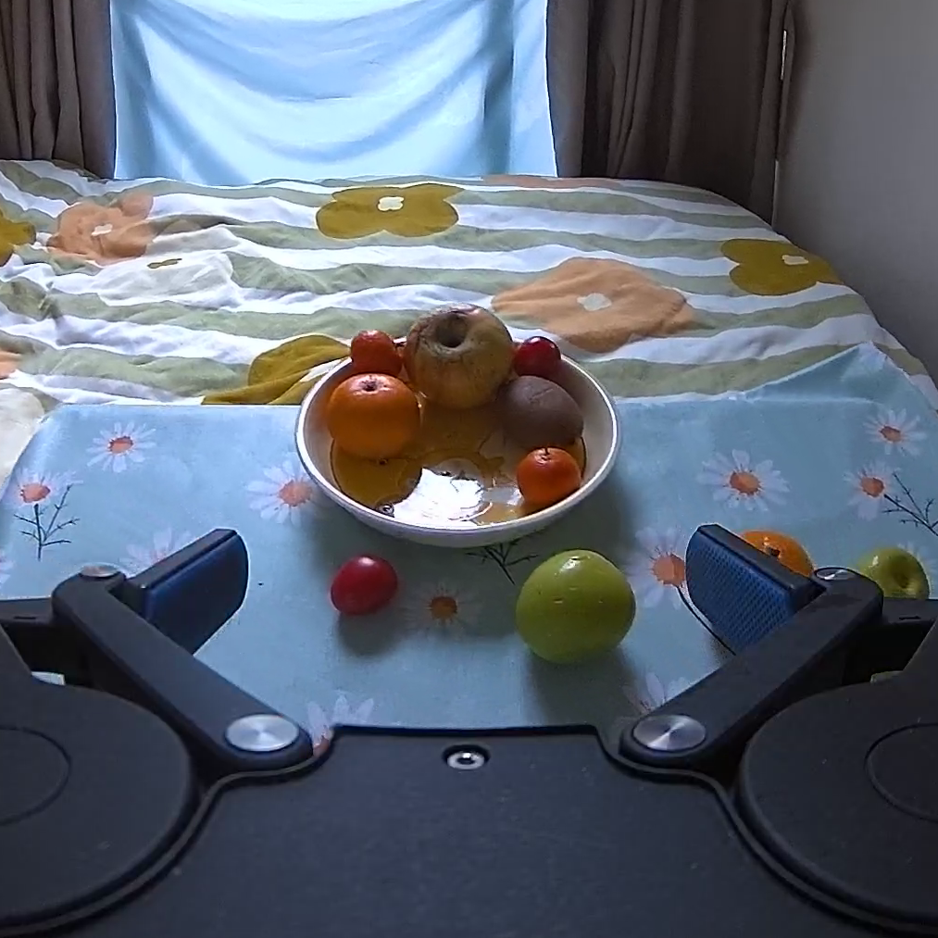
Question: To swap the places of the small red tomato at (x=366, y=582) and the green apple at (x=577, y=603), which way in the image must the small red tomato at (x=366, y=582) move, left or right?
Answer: right

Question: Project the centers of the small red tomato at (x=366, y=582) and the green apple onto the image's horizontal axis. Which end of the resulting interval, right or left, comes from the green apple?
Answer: right

